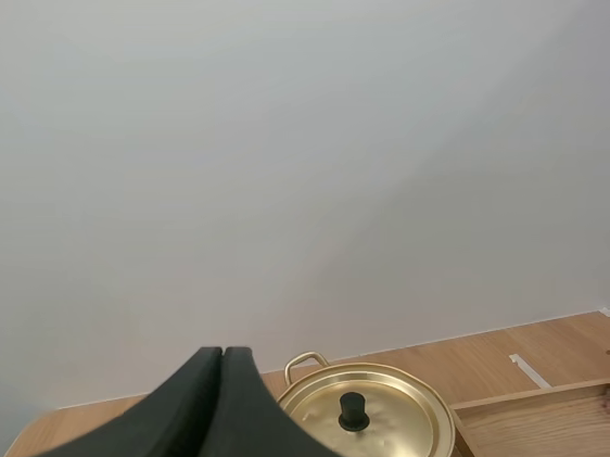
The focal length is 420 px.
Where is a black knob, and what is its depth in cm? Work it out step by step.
Pixel: (353, 418)
Edges: (354, 392), (354, 431)
Span in pixels = 431 - 392 = 39 px
Real span ≈ 3.3 cm
Distance from the camera = focal length × real span / span in pixels = 420 × 3.3 / 39 = 35.5 cm
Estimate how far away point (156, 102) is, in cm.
45.4
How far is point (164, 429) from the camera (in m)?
0.071
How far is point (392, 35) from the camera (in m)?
0.443
